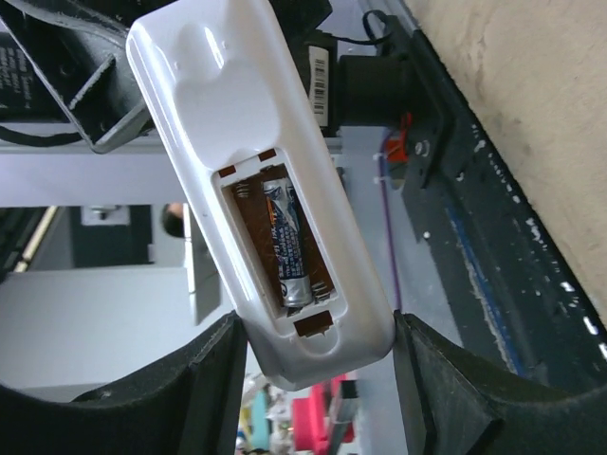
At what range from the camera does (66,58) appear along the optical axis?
0.197 m

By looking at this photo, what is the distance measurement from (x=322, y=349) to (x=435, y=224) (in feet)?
0.722

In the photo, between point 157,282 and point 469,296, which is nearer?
point 469,296

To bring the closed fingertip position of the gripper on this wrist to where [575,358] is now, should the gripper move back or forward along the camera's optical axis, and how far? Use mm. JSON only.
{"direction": "forward", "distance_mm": 28}

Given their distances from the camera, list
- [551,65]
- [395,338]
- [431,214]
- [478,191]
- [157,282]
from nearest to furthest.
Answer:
[395,338]
[551,65]
[478,191]
[431,214]
[157,282]

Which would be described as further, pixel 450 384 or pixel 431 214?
pixel 431 214

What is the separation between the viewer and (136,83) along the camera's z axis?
0.180m

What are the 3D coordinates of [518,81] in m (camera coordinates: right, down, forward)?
(0.119, -0.081, 0.221)

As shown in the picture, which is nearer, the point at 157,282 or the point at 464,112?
the point at 464,112

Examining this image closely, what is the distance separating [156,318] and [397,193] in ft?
10.189

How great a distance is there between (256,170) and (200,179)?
0.017m

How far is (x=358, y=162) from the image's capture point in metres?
0.593

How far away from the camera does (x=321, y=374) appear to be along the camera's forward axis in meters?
0.133

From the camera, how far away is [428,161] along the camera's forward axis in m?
0.326

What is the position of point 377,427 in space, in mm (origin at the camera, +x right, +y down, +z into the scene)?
(100, 273, 549)

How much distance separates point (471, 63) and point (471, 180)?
0.079 metres

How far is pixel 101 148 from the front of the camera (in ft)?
0.674

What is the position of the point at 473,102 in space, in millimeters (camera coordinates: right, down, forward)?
(115, -84, 272)

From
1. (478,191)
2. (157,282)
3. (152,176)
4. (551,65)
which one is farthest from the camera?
(157,282)

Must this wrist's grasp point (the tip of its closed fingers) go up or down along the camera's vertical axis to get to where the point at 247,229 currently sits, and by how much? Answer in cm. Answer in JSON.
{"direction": "up", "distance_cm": 2.7}

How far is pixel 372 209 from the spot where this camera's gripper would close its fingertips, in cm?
38.4

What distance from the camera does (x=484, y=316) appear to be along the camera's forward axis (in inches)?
9.74

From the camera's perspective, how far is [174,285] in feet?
10.951

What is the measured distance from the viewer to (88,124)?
0.201m

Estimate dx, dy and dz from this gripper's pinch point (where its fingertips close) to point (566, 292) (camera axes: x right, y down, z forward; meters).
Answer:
(0.115, 0.002, 0.034)

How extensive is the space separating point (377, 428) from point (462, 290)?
35.8 cm

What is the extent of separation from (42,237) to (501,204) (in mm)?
4056
